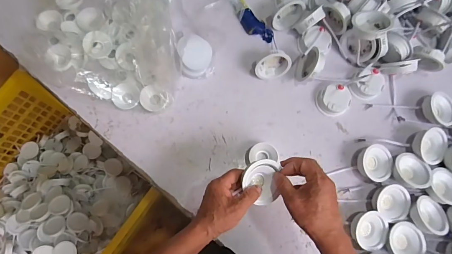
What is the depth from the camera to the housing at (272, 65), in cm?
61.4
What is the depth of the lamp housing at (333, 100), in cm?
61.9
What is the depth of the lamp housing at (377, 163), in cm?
58.5
